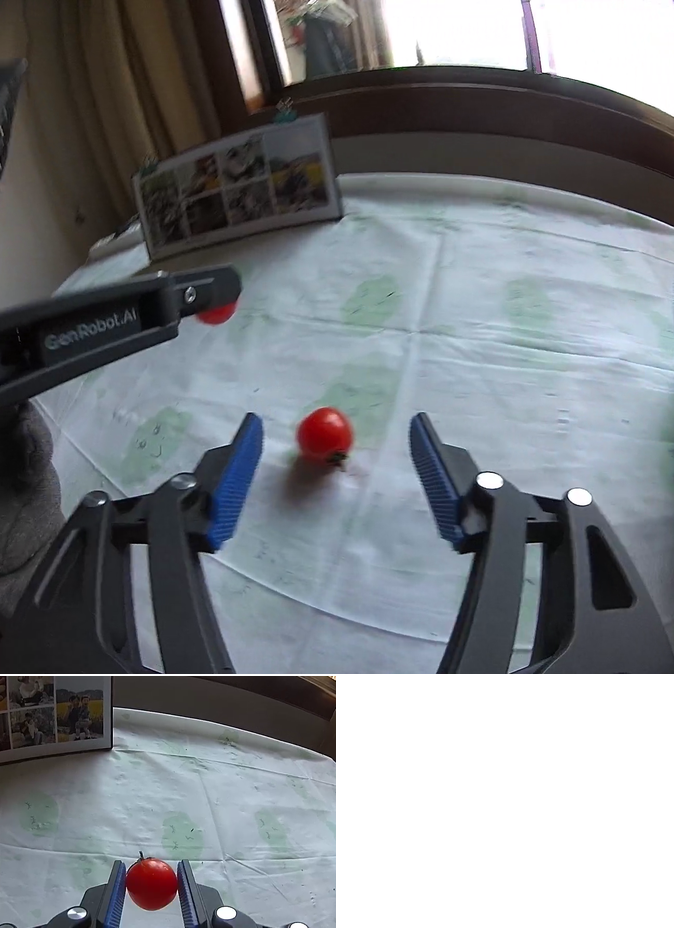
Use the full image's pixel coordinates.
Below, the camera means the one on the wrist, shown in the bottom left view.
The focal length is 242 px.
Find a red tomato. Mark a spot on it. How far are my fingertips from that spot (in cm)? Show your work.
Where the fingertips would meet: pixel (150, 869), depth ≈ 13.1 cm
Red tomato: pixel (152, 883), depth ≈ 11.7 cm
Forward = object depth − fingertip depth = 11.7 − 13.1 = -1.4 cm
Right of the fingertips ≈ 0.1 cm
Down from the fingertips ≈ 0.4 cm
Straight-line distance = √(forward² + right² + down²) = √((-1.4)² + 0.1² + 0.4²) = 1.5 cm
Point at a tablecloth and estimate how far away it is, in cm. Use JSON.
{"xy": [75, 813], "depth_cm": 24.8}
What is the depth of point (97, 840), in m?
0.227
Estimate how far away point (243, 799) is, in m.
0.314
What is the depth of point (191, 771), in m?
0.343
